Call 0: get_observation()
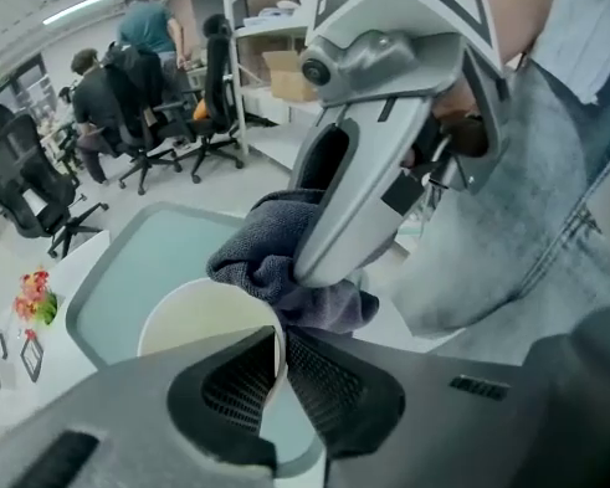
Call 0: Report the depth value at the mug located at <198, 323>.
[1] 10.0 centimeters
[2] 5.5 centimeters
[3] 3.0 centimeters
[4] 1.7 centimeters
1
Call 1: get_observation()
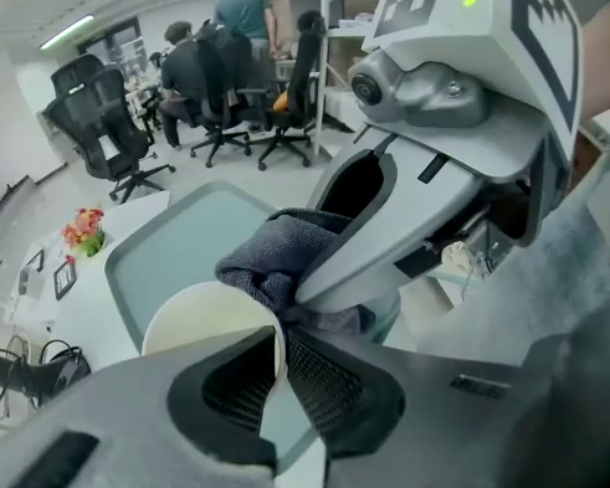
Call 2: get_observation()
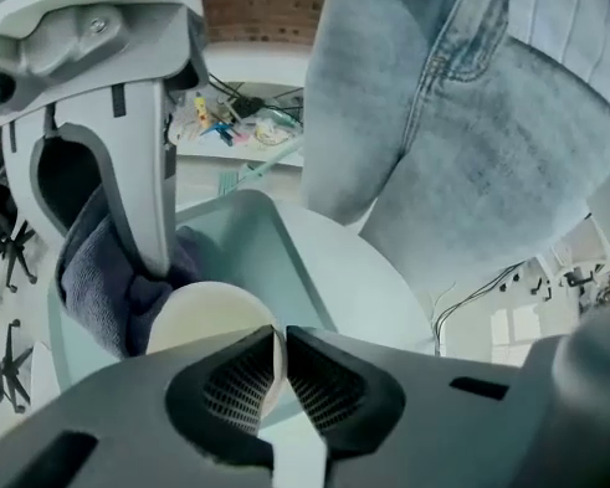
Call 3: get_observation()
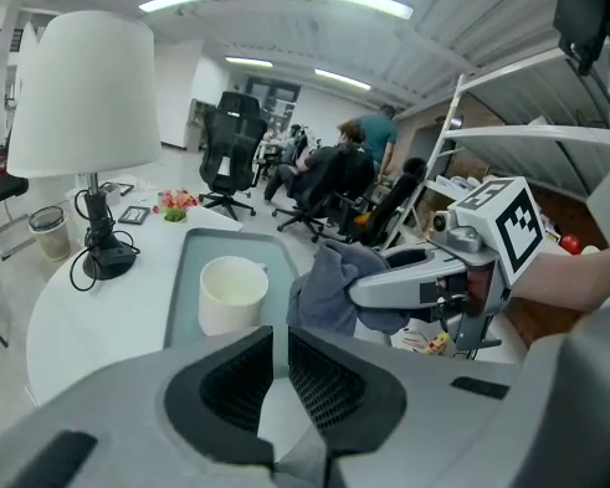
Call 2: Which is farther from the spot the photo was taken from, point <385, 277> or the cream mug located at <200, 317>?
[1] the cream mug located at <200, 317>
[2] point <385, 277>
2
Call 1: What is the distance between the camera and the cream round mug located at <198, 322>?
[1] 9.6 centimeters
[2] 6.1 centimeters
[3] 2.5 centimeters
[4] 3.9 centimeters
1
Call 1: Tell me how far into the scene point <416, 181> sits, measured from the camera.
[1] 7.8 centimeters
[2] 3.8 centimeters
1
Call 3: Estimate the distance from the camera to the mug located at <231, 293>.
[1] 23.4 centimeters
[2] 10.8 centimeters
1
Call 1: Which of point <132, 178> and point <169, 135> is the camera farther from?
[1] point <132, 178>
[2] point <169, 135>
2
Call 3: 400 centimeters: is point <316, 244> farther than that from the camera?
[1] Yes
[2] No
2
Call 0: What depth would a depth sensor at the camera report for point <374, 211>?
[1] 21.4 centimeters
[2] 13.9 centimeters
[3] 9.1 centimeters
3
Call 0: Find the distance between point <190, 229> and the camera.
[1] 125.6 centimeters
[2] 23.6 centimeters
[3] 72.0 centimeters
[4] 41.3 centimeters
2
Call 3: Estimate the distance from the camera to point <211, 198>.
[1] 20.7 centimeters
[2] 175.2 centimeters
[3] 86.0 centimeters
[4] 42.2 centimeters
2
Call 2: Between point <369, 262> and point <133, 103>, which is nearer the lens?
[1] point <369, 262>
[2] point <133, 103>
2
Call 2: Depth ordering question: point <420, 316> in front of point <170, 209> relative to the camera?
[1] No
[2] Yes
1
